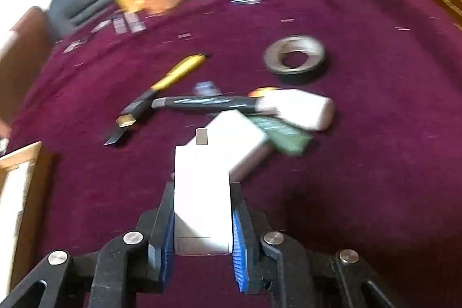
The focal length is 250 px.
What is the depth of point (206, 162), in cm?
10.9
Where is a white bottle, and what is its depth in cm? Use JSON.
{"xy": [300, 108], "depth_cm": 18.1}
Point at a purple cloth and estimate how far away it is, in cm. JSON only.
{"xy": [398, 184], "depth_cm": 13.6}
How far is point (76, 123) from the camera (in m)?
0.364
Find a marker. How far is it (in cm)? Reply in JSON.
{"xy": [210, 103], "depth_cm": 23.2}
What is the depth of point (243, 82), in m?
0.255
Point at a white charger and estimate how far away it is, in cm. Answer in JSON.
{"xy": [201, 196], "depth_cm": 10.0}
